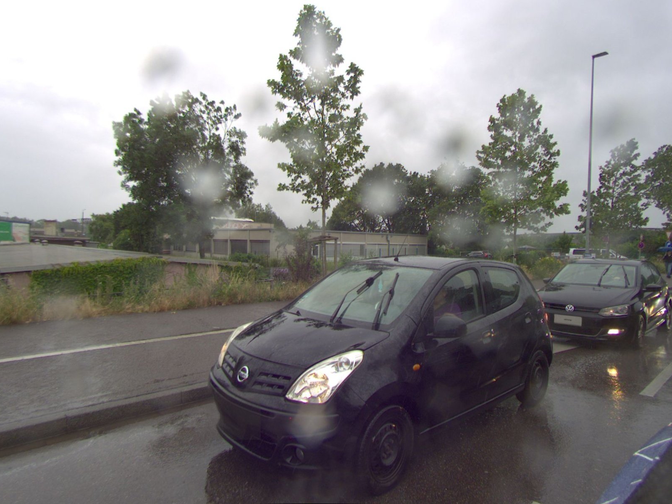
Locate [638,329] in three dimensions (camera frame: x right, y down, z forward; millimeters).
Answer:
(4640, 1151, 6700)

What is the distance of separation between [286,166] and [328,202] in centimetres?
182

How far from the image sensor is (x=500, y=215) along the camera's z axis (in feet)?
65.7

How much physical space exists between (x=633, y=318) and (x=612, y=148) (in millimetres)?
26098

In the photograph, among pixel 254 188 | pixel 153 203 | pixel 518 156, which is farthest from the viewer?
pixel 254 188

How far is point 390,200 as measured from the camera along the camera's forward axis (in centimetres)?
7620

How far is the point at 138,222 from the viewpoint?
32.9 meters

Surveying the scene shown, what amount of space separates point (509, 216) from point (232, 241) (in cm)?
3909

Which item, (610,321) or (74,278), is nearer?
(610,321)

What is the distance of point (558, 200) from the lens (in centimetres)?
2031

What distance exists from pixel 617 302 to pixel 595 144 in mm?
21596

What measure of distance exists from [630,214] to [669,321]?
2344 cm

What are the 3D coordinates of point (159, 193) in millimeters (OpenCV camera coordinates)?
(-13778, -4394, 31782)

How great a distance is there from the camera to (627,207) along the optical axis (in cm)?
2713

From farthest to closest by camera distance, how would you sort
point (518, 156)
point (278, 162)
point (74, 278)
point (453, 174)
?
point (453, 174)
point (518, 156)
point (74, 278)
point (278, 162)

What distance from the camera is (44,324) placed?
636cm

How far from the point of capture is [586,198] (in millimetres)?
29201

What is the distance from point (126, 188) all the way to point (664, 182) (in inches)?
2396

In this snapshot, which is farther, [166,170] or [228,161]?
[228,161]

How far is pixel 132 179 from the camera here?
3331 cm

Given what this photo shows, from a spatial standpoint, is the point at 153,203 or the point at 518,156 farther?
the point at 153,203

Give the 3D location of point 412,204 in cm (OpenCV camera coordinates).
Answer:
(1263, -754, 6998)

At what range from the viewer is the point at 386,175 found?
7353cm
